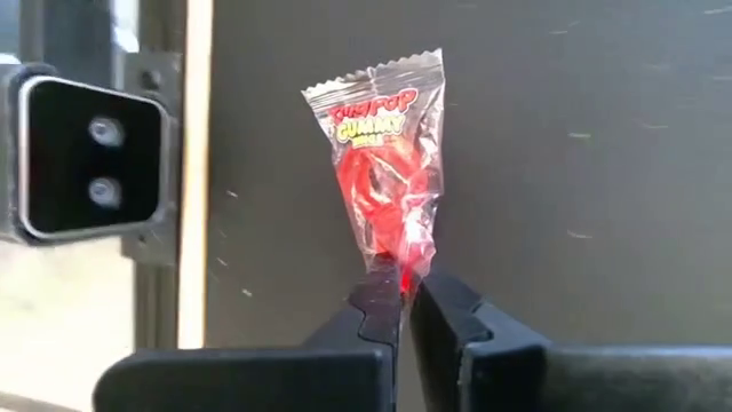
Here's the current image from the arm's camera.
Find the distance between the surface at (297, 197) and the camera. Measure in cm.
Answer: 13.1 cm
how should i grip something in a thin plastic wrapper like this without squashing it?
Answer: gently, with light pressure
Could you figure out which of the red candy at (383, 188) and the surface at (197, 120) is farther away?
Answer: the surface at (197, 120)
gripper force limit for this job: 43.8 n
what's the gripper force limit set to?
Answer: 43.8 n
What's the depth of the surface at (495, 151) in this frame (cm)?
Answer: 11.5 cm
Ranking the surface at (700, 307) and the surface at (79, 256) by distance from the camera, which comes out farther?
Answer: the surface at (79, 256)
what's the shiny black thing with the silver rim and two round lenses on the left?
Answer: it looks like a camera module with two lenses.
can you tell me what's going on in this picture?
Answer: a black gripper is at the end of a clear-wrapped red gummy candy on a dark surface, with a two-lens camera device off to the left.
